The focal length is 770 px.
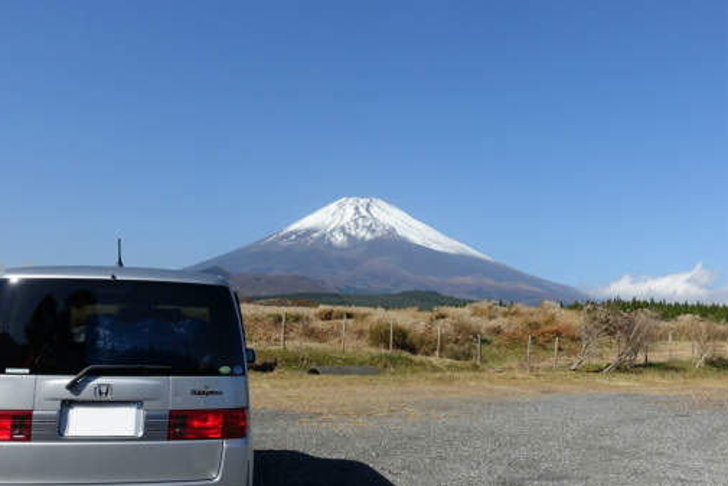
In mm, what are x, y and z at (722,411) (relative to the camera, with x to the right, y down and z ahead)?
(6612, 3111, 14304)

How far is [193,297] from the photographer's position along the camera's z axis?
15.9ft

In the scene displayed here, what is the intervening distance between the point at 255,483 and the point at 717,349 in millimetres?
34447

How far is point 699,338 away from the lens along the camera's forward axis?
39299mm

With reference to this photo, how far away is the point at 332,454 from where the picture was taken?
29.8 feet

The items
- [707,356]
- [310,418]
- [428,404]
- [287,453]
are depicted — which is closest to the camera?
[287,453]

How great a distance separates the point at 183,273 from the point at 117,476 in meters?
1.29

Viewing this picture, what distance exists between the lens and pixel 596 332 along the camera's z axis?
1177 inches

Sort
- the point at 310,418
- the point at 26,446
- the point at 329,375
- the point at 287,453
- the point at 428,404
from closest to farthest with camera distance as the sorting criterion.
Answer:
1. the point at 26,446
2. the point at 287,453
3. the point at 310,418
4. the point at 428,404
5. the point at 329,375

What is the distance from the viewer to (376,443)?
32.5 feet

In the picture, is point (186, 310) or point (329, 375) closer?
point (186, 310)

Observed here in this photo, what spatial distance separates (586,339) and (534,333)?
534 inches

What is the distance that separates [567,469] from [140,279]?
17.9ft

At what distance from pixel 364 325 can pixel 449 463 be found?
104 feet

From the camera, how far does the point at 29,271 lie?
4.73 metres

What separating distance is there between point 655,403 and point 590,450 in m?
7.28

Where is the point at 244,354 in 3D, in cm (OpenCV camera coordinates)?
(-77, 71, 493)

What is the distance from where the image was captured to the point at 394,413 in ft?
44.4

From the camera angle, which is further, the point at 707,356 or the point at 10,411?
the point at 707,356

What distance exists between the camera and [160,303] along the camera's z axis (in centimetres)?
478

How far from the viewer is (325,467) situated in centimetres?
830

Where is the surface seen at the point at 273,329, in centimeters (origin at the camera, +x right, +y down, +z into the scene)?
(-419, 399, 3540)

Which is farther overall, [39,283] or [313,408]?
[313,408]
